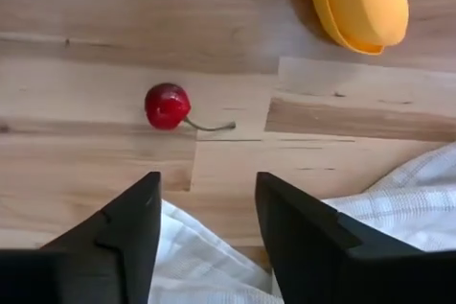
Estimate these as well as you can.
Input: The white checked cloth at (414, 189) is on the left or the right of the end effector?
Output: With respect to the fingers, the white checked cloth at (414, 189) is located on the right.
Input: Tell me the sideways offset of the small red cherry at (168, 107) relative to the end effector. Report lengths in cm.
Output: With respect to the gripper tips, the lateral displacement of the small red cherry at (168, 107) is 1.9cm to the left.
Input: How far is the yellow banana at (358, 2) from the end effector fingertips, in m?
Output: Measured from the fingertips, the yellow banana at (358, 2) is 0.101m away.
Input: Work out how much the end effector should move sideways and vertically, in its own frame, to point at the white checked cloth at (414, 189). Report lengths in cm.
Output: To line the gripper up with the white checked cloth at (414, 189) in its own frame, it should move 12.6cm to the right and 3.8cm down.
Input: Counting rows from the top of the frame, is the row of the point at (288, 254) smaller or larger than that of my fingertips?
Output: The row number is larger for the point at (288, 254).
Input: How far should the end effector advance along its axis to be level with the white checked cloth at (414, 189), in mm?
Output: Ignoring sideways offset, the white checked cloth at (414, 189) is ahead of the fingertips along the gripper's axis by 65mm.
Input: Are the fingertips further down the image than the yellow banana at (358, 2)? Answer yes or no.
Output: Yes.
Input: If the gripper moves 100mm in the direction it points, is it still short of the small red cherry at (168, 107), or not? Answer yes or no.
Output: no
